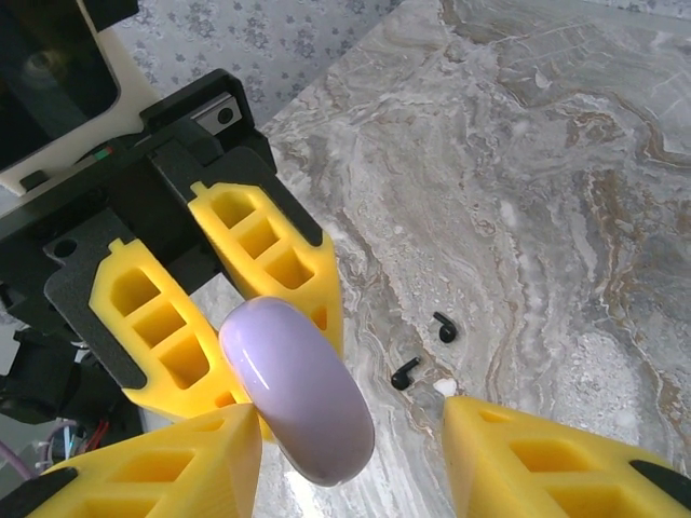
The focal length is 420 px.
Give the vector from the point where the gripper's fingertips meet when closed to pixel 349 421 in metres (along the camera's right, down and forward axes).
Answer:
(-0.001, 0.001, 0.000)

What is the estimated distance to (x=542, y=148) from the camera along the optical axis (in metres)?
0.429

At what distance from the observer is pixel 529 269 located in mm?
373

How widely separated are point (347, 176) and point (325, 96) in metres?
0.191

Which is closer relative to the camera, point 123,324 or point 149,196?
point 123,324

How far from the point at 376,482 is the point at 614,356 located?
0.687 ft

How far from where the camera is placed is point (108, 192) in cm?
12.1

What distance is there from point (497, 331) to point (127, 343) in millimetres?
315

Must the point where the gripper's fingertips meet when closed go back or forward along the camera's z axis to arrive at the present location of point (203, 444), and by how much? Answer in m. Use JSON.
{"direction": "back", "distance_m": 0.022}

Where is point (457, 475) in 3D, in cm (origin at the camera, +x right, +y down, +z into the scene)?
(2.2, 4.4, 8.5)

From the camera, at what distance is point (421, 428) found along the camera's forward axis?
13.67 inches

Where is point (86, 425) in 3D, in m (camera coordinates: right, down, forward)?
(-0.314, 0.201, 0.504)

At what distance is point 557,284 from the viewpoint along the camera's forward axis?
355 mm

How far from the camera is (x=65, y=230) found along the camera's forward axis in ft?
0.390

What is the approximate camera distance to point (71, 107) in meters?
0.111

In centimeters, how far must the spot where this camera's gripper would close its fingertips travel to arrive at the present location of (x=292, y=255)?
4.8

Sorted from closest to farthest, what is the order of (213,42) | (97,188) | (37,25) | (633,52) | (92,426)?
(37,25), (97,188), (633,52), (92,426), (213,42)

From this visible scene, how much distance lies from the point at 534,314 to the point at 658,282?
9.2 centimetres

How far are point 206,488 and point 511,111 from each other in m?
0.500

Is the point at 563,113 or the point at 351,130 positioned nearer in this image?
the point at 563,113

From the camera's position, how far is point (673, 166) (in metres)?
0.360

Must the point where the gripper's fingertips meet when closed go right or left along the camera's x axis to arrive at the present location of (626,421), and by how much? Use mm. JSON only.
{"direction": "right", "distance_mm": 192}

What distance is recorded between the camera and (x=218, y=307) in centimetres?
52.9

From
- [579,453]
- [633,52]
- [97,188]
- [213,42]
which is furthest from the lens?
[213,42]

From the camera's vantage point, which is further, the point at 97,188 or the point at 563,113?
the point at 563,113

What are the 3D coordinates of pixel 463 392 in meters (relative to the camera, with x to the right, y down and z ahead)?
(0.096, 0.110, 0.347)

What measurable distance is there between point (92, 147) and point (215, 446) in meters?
0.104
